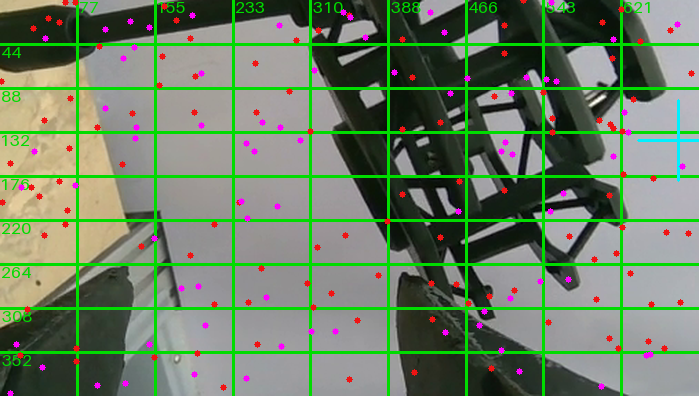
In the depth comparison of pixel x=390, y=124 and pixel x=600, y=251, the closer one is pixel x=390, y=124.
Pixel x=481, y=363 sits 9.1 cm from the camera.
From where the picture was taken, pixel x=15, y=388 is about 8.1 cm away.
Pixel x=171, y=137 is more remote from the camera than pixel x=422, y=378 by 36.3 cm.
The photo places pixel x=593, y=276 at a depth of 46.8 cm.
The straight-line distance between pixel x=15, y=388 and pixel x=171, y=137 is 42.1 cm.
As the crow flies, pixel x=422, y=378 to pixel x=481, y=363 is 3.0 cm.
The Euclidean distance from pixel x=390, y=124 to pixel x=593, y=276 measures 37.9 cm.
